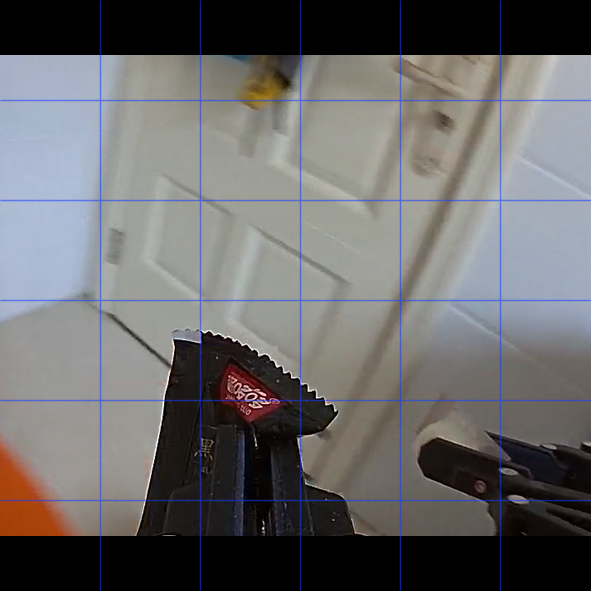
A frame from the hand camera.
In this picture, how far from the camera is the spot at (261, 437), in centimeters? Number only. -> 11.4
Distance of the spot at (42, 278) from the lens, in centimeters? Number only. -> 124.3
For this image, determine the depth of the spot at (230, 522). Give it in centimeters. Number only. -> 8.0
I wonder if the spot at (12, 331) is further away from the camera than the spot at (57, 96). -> yep
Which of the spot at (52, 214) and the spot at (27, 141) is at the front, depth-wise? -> spot at (27, 141)
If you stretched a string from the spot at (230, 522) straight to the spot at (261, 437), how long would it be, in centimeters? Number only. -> 3.4
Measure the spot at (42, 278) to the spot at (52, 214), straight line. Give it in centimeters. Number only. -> 18.4
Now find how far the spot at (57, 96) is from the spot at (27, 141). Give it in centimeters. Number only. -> 12.2
